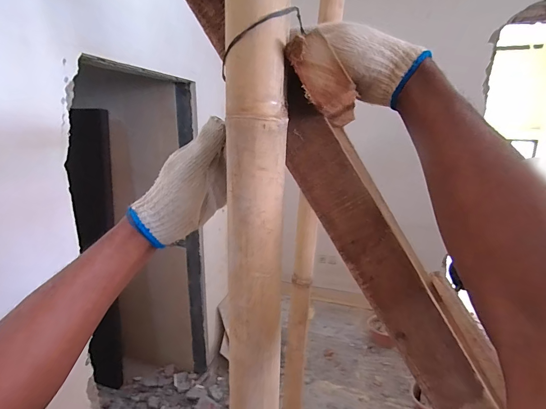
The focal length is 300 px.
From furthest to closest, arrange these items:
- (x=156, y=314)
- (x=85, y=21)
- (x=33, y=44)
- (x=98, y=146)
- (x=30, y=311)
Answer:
(x=156, y=314)
(x=98, y=146)
(x=85, y=21)
(x=33, y=44)
(x=30, y=311)

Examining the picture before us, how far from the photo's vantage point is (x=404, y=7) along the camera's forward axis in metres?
1.846

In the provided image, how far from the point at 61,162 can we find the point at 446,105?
1056 mm

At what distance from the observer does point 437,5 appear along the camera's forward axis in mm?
1927

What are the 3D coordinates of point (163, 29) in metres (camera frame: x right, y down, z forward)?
(-0.421, -0.672, 1.174)

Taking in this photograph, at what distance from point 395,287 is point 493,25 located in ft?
7.630

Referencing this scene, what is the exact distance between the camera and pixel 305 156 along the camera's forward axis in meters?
0.292

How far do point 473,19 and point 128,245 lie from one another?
7.919 feet

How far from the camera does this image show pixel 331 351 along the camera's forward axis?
2217mm

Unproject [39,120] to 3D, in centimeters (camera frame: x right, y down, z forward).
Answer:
(-67.5, -24.2, 88.3)

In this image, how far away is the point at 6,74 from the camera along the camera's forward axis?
0.801m

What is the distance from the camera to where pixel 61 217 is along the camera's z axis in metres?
0.951

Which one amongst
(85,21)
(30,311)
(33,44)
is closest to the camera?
(30,311)

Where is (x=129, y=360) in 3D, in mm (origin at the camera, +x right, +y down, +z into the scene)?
(-971, 1059, 2067)

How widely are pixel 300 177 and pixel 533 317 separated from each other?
200 mm

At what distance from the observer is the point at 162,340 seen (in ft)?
6.870

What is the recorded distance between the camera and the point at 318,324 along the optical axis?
2.676m

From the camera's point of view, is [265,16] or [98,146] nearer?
[265,16]

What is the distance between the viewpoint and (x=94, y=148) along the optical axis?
166.6cm

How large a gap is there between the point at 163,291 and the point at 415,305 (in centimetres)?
218.0

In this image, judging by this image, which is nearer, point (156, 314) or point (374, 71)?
point (374, 71)

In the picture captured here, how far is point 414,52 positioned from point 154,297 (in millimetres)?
2283

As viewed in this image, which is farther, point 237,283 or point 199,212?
point 199,212
